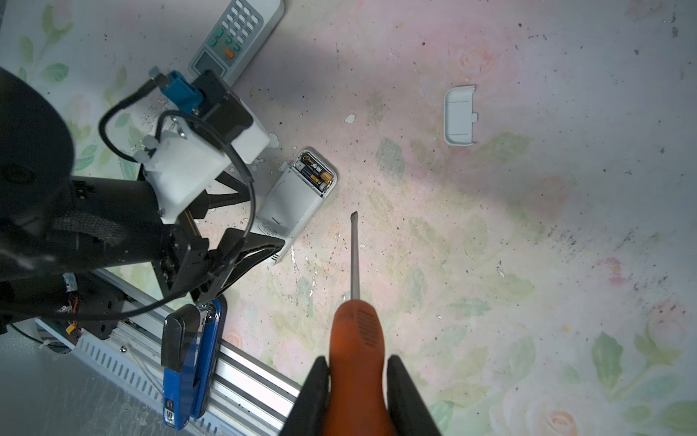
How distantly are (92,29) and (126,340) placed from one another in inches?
16.14

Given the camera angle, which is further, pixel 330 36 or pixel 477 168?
pixel 330 36

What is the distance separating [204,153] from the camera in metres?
0.167

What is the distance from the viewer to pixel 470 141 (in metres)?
0.261

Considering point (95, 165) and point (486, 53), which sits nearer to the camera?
point (486, 53)

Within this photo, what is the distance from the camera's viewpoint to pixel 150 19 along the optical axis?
0.325 metres

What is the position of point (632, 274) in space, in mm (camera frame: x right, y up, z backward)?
(275, -41, -242)

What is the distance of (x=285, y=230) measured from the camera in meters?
0.288

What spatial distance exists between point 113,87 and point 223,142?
12.98 inches

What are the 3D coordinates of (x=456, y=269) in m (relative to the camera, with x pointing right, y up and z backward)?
(0.112, -0.042, -0.271)

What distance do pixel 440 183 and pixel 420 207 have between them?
0.033 m

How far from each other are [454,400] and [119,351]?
0.458 m

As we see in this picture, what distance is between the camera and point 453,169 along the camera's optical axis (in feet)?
0.875

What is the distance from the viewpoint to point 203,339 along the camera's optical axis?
0.316m

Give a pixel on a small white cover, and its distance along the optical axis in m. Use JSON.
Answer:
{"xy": [459, 114], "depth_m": 0.262}

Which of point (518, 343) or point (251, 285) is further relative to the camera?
point (251, 285)

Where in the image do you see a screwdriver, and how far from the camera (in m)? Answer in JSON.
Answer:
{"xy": [355, 302], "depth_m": 0.098}

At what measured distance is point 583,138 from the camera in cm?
24.5

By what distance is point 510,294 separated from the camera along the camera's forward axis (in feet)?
0.860
